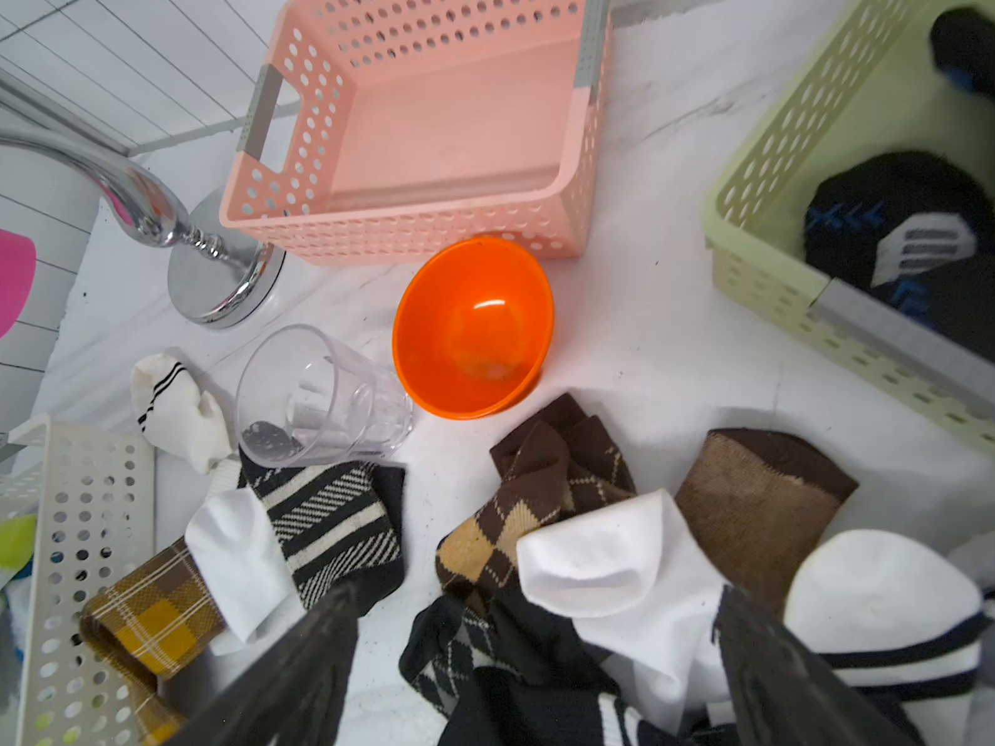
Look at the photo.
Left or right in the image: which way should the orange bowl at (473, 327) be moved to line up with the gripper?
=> Right
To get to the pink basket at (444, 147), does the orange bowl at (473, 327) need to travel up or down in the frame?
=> Up
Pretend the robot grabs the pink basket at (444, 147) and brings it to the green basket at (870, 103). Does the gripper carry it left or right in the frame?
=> Right
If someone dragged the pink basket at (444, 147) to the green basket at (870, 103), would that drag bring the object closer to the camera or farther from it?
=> Closer
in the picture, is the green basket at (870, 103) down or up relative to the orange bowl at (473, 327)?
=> Up
